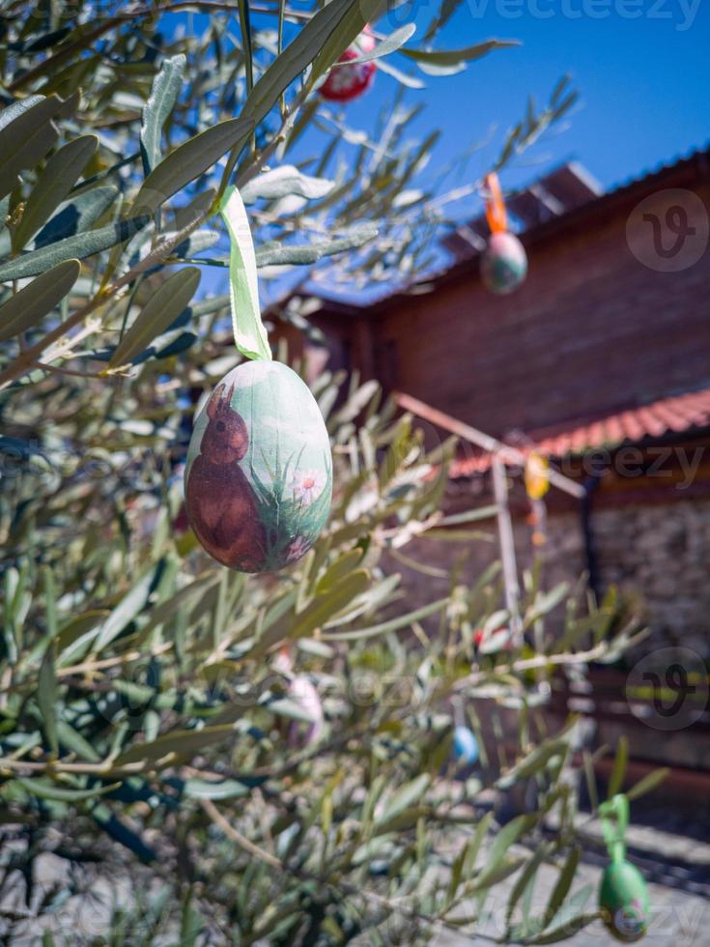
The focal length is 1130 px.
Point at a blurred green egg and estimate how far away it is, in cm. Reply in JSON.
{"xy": [624, 901], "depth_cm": 74.0}
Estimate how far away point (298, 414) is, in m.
0.42
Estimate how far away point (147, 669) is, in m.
0.58
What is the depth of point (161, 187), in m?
0.41
